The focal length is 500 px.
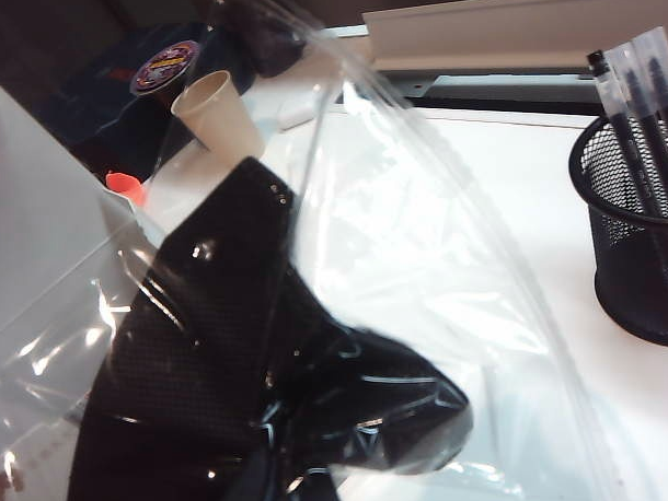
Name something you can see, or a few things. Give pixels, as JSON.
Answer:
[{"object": "mask", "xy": [253, 371]}]

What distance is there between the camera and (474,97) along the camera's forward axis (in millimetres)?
474

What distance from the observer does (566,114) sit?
0.403m

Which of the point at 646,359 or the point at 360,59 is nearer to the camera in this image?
the point at 646,359

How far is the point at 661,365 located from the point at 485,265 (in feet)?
0.405

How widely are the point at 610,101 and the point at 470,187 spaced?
0.164 m

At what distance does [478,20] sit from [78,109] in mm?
582

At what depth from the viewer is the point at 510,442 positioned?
0.260m

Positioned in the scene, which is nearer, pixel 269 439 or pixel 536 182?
pixel 269 439

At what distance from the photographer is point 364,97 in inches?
22.63

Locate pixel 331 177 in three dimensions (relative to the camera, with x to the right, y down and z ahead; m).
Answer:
(-0.003, -0.073, 0.499)

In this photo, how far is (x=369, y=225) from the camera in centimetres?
42.7

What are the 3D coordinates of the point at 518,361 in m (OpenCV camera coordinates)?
(0.106, 0.064, 0.287)

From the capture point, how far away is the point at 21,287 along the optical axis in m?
0.212

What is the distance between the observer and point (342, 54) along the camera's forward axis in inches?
26.44

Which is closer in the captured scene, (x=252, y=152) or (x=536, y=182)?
(x=536, y=182)

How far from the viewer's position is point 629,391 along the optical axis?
25.1cm

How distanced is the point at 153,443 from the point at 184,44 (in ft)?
1.955
